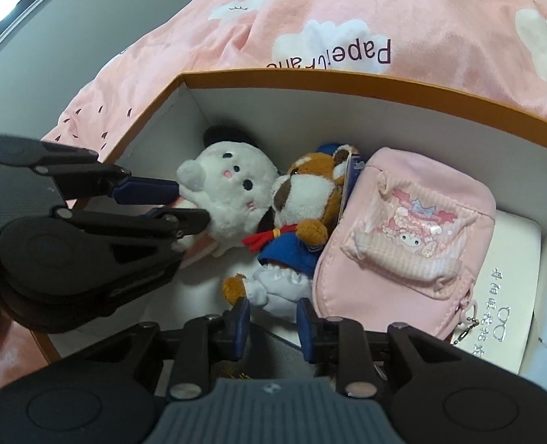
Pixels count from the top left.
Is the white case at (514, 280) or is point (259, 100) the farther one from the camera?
Point (259, 100)
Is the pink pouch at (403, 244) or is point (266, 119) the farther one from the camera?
Point (266, 119)
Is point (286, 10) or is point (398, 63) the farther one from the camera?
Point (286, 10)
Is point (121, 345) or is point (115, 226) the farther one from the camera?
Point (115, 226)
